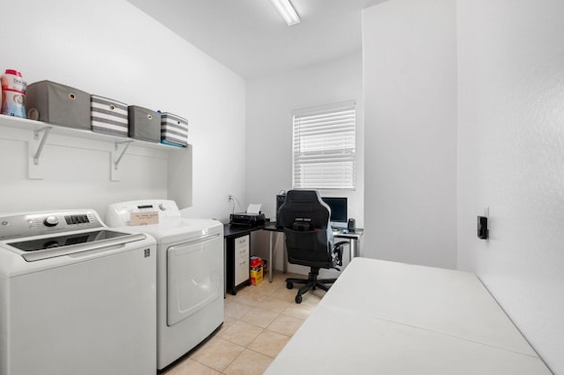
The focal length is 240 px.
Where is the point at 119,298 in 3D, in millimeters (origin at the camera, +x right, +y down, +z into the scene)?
(-911, 620, 1289)

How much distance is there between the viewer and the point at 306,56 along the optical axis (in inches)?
129

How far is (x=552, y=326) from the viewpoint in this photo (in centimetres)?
59

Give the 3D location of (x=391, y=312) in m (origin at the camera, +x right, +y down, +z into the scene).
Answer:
(0.38, 0.43, 0.85)

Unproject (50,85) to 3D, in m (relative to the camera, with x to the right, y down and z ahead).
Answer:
(-1.41, -0.62, 1.41)

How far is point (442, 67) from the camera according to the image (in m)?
1.92

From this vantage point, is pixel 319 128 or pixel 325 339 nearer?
pixel 325 339

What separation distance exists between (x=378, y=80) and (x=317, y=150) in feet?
4.73

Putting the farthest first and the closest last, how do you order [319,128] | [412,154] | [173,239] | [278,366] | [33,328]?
[319,128] > [412,154] > [173,239] > [33,328] > [278,366]

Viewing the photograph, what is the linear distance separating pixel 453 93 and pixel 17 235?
2.99m

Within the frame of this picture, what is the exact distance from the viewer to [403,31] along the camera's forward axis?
2.10 m

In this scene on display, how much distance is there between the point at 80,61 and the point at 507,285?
290 centimetres

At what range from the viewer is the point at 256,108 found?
3.91 meters

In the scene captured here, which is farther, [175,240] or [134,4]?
[134,4]

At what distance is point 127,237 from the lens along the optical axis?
1.46 meters

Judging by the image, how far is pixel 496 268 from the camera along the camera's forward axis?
99 centimetres

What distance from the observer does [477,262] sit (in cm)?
127

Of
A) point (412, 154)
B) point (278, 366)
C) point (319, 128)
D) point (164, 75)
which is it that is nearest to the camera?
point (278, 366)

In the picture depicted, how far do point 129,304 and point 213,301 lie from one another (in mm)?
795

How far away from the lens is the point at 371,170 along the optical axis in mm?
2171

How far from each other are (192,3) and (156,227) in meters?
2.10

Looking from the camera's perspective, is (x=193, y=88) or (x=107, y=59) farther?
(x=193, y=88)

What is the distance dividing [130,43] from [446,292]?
10.0 ft
